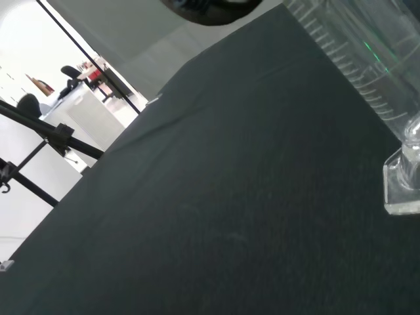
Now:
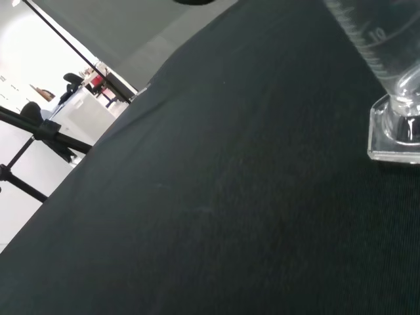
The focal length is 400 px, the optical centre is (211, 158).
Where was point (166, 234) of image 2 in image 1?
[200, 256]
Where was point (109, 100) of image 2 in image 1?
[106, 96]
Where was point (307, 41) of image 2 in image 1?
[327, 82]
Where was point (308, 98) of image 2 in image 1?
[332, 142]
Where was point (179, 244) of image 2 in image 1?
[214, 267]
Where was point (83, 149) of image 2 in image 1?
[92, 154]
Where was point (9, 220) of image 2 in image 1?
[2, 212]
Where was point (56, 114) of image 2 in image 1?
[55, 109]
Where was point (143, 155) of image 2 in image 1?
[164, 172]
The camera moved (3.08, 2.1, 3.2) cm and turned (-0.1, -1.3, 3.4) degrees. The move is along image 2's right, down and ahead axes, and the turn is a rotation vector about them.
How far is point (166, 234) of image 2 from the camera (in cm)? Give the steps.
Match in image 1: (200, 256)
Lens distortion: small
Corrected for the turn = (200, 256) rotated by (0.1, 1.3, -3.4) degrees = (215, 255)
Disparity in x = 215 − 166 = 49 px
Pixels from centre = 215 − 211 = 4 px
Depth = (focal length × move right − pixels from centre × move ahead) / disparity = (400 × 3.08 − 4 × 3.2) / 49 = (1232 − 12.8) / 49 = 1219.2 / 49 = 24.9 cm
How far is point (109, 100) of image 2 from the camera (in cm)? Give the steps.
Match in image 1: (106, 96)
Lens distortion: small
Corrected for the turn = (106, 96) rotated by (0.1, 1.3, -3.4) degrees = (112, 102)
Disparity in x = 112 − 109 = 3 px, too small to triangulate
Estimated depth ≈ 767.6 cm
